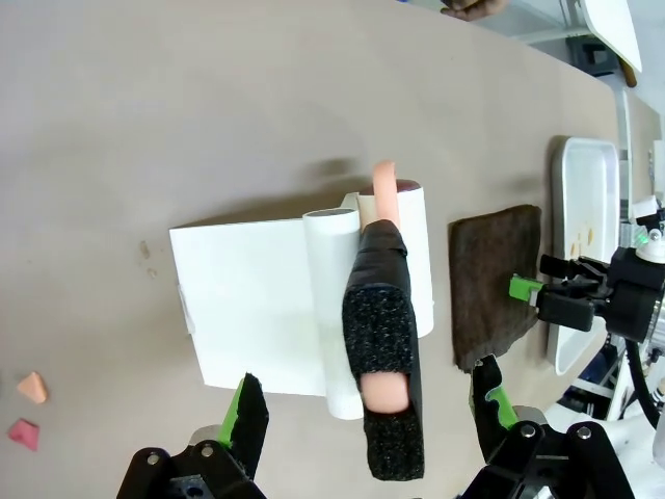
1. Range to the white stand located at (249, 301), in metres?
Approx. 0.200 metres.
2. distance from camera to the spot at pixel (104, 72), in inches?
Approx. 6.6 inches.
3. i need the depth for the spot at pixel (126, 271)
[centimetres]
Approx. 19.3 centimetres.
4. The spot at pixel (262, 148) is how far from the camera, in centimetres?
Approx. 22.8 centimetres.
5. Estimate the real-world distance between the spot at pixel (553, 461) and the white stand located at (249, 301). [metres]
Approx. 0.163 metres.
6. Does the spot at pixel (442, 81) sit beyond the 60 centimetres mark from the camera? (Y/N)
N.
